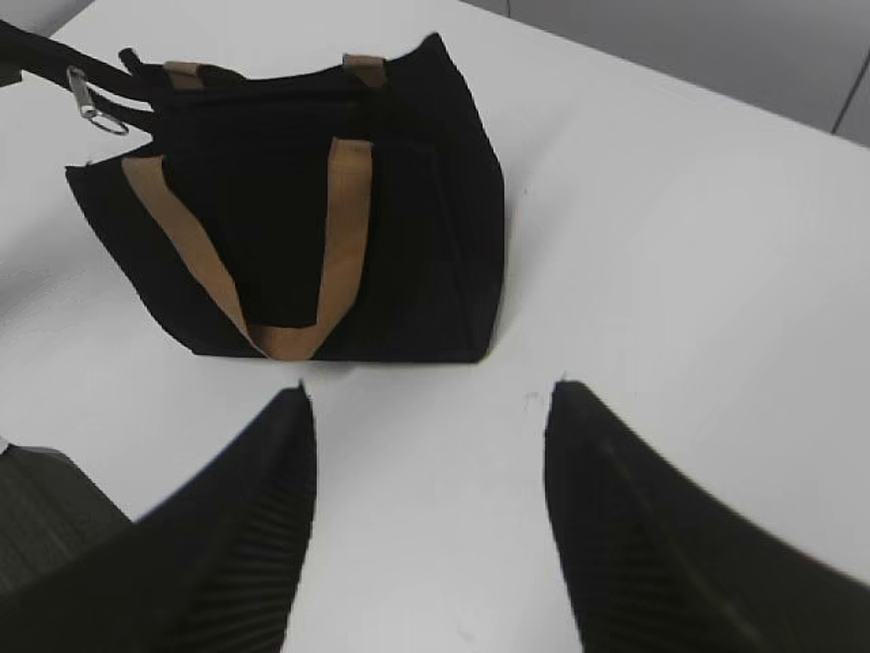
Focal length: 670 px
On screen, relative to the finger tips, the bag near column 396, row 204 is higher.
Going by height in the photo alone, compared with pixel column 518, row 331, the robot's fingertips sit lower.
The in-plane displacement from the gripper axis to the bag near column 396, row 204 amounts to 1.6 centimetres to the left and 3.9 centimetres down.
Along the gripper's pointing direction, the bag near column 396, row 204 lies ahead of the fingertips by 28.9 centimetres.
